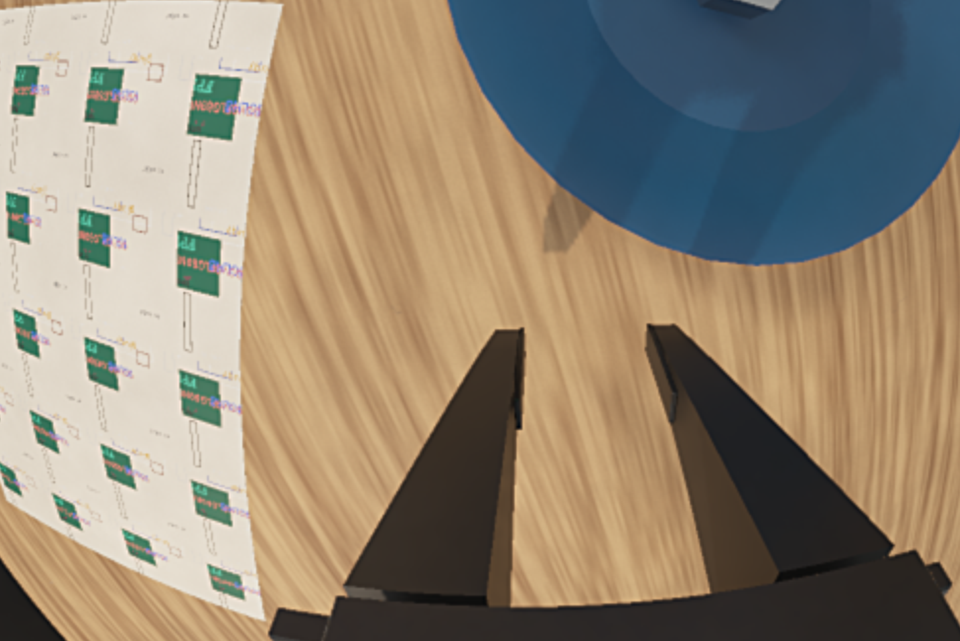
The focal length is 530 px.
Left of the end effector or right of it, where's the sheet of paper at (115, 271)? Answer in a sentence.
I'm going with left.
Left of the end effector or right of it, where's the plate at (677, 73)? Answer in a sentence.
I'm going with right.
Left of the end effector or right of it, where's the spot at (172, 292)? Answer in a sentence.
I'm going with left.
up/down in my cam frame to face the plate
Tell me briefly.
Up from the camera's view.
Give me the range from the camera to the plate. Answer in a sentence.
It's 15.7 centimeters away.
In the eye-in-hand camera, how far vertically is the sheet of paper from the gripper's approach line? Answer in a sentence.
The sheet of paper is 1.5 centimeters up.
